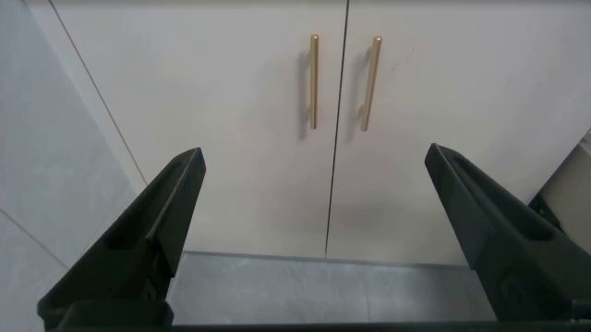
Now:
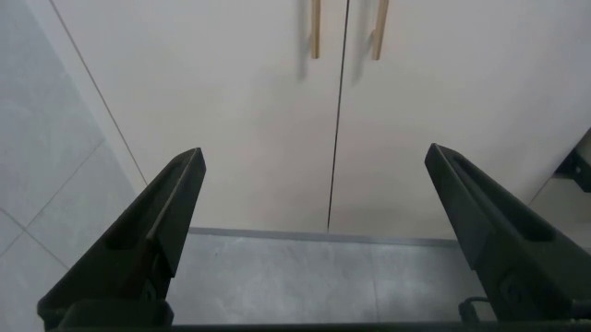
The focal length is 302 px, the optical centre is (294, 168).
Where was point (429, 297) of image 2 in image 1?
[417, 316]
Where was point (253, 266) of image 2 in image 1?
[257, 286]
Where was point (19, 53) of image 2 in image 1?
[65, 124]
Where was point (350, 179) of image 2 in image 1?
[345, 216]
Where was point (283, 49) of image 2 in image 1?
[286, 119]
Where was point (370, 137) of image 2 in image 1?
[362, 184]
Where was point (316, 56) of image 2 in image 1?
[314, 127]
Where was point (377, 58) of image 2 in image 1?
[365, 129]
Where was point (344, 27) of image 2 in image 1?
[338, 104]
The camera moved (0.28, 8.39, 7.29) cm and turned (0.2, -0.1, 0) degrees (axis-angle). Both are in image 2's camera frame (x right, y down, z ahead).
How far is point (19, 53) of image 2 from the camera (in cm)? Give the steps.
Match in image 1: (65, 124)
Lens distortion: small
Corrected for the turn = (65, 124) rotated by (-0.2, 0.1, 0) degrees = (66, 125)
Shift in y = 125 - 53 = 72 px
Pixels from centre = 125 - 168 = -43 px
Depth = (focal length * move down - pixels from centre * move ahead) / shift = (302 * 8.39 - (-43) * 7.29) / 72 = (2533.78 - (-313.47)) / 72 = 2847.25 / 72 = 39.5 cm
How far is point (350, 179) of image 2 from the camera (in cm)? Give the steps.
Match in image 1: (345, 216)
Lens distortion: small
Corrected for the turn = (345, 216) rotated by (-0.2, 0.1, 0) degrees = (346, 217)
Shift in y = 217 - 179 = 38 px
Pixels from centre = 217 - 168 = 49 px
Depth = (focal length * move down - pixels from centre * move ahead) / shift = (302 * 8.39 - 49 * 7.29) / 38 = (2533.78 - 357.21) / 38 = 2176.57 / 38 = 57.3 cm
